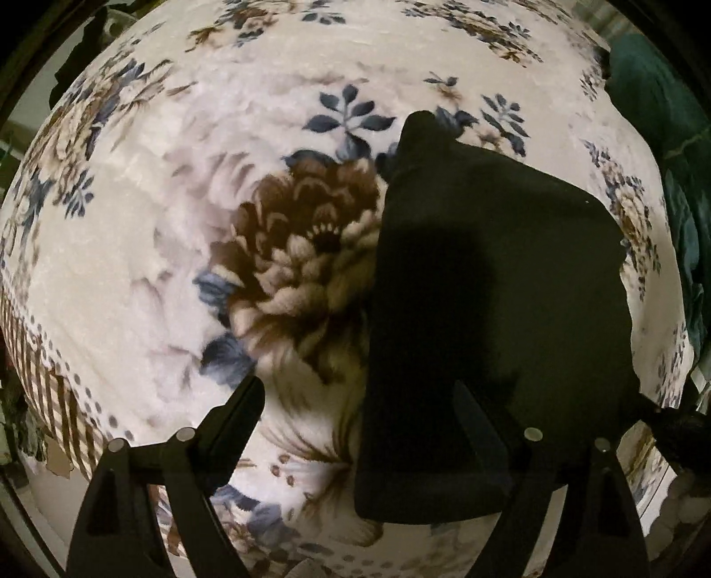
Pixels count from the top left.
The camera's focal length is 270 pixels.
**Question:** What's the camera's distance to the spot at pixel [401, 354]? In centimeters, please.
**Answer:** 14.9

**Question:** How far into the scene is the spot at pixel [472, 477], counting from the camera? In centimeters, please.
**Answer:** 13.5

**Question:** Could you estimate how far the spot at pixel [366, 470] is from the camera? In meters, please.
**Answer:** 0.144

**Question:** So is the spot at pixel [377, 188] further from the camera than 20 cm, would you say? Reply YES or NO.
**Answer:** NO

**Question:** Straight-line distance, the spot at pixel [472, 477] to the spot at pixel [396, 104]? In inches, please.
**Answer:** 11.0

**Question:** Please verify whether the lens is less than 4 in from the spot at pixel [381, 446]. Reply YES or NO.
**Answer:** NO

